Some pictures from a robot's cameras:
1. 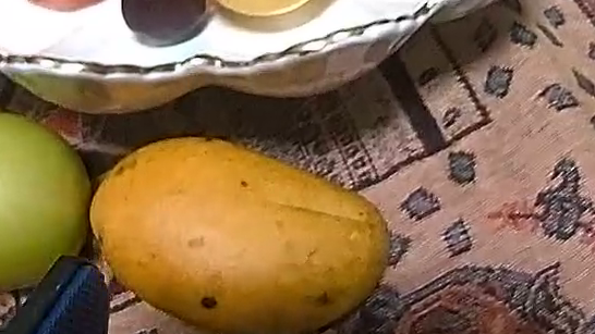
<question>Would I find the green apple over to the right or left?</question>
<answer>left</answer>
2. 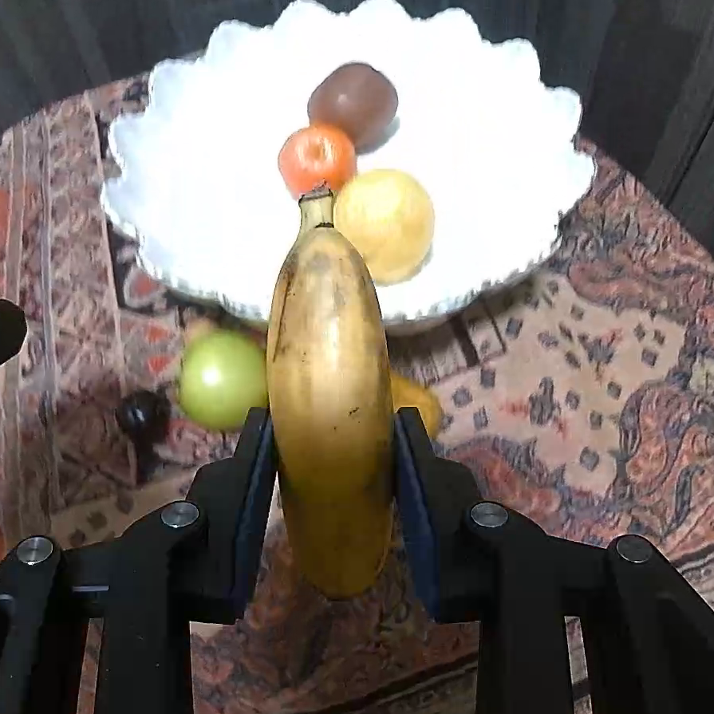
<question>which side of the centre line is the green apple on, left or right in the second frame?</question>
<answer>left</answer>
